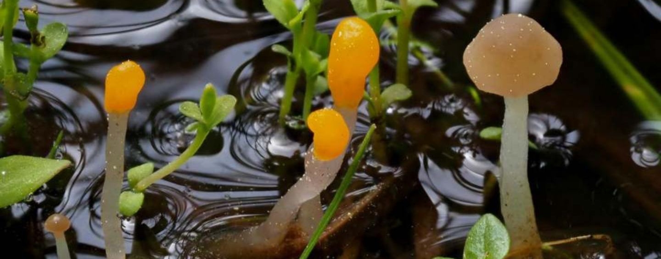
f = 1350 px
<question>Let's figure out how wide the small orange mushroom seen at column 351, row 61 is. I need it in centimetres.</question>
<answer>Roughly 0.5 cm</answer>
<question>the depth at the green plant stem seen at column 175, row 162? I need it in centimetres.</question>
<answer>Roughly 16.1 cm</answer>
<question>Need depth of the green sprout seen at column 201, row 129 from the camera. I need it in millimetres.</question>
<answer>Roughly 161 mm</answer>
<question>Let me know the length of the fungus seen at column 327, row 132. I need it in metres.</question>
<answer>Roughly 0.027 m</answer>
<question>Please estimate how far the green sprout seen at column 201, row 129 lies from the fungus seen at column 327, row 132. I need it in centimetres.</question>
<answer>Roughly 1.9 cm</answer>
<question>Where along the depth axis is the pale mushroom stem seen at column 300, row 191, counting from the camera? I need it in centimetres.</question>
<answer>Roughly 16.2 cm</answer>
